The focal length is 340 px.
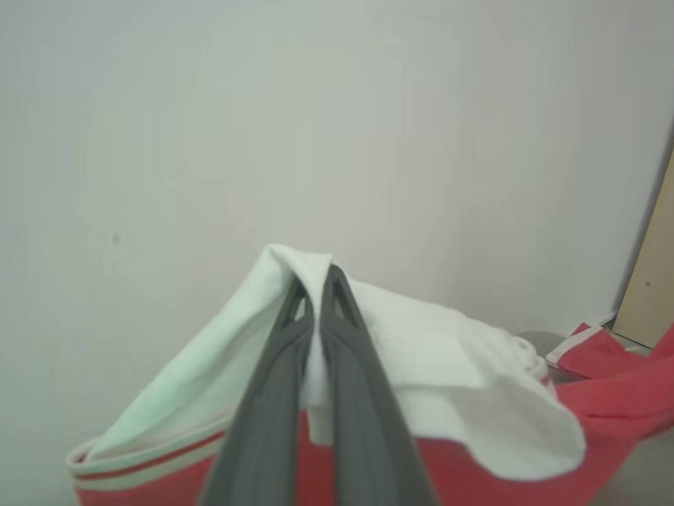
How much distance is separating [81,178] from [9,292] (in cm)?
14.1

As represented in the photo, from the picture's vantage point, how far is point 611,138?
89.5 centimetres

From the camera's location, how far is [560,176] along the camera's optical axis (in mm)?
812

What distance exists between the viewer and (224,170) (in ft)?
1.35

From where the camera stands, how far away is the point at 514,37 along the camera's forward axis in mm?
624

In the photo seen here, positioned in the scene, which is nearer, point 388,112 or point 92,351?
point 92,351

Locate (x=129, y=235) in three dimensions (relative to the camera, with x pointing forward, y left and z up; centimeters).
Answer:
(36.8, 23.6, 2.1)

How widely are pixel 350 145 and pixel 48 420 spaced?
530 mm

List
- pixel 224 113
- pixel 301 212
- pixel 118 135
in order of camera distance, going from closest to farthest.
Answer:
pixel 118 135 → pixel 224 113 → pixel 301 212

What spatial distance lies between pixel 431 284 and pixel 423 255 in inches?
2.87

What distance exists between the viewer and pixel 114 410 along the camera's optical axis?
401 millimetres

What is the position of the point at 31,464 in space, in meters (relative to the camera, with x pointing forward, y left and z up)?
(0.357, 0.372, -0.258)

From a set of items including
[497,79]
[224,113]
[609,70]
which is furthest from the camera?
[609,70]

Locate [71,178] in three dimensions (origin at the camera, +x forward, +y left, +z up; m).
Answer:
(0.325, 0.272, 0.078)

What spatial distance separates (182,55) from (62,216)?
0.21 meters

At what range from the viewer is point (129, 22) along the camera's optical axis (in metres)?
0.32

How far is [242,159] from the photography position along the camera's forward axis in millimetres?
421

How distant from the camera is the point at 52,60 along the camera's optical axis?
0.973 feet

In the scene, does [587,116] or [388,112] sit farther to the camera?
[587,116]

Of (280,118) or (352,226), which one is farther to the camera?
(352,226)

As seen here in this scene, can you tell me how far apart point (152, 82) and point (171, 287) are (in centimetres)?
23.3

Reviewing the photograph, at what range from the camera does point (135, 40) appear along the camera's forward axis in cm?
32.9

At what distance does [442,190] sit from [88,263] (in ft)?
1.83
